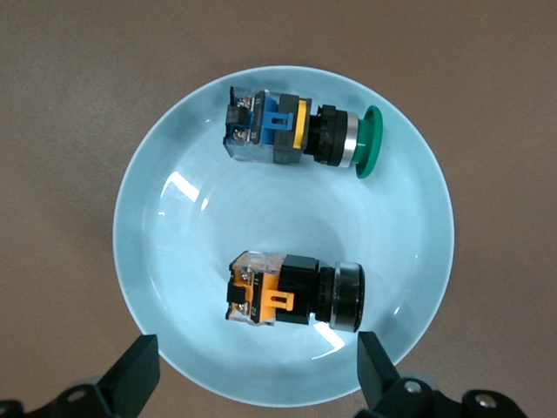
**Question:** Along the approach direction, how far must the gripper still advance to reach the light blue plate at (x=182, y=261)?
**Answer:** Still 36 mm.

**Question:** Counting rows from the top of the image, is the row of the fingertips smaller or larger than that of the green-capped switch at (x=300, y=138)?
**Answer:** The row number is larger for the fingertips.

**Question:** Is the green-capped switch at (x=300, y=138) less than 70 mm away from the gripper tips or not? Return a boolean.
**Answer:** False

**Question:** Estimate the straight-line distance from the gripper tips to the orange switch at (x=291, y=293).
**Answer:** The orange switch at (x=291, y=293) is 28 mm away.

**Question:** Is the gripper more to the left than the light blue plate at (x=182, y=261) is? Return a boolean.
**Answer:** False

